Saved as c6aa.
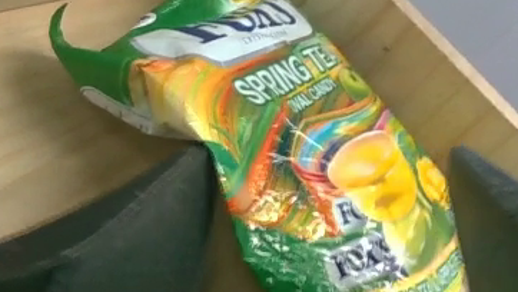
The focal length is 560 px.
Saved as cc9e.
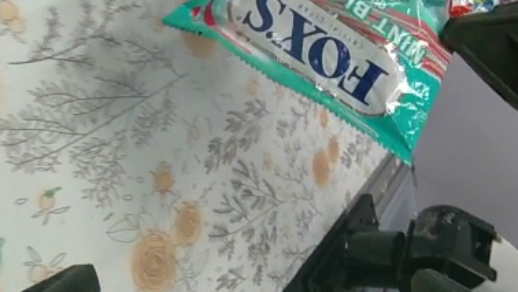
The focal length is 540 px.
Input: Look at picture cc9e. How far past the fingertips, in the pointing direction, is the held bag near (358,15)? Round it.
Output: 16 centimetres
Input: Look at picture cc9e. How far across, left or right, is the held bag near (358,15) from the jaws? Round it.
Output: right: 5 centimetres
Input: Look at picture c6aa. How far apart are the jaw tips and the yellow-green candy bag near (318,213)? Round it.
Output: 2 centimetres
